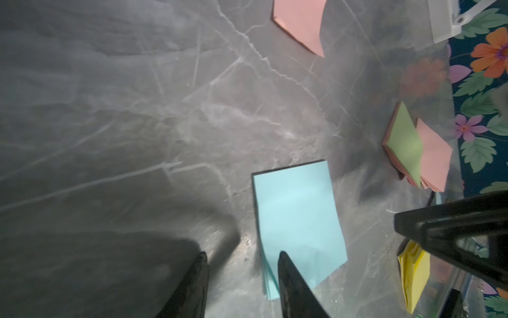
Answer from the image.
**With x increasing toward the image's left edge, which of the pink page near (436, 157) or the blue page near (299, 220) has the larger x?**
The blue page.

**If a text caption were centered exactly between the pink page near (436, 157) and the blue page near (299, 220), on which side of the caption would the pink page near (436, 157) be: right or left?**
Right.

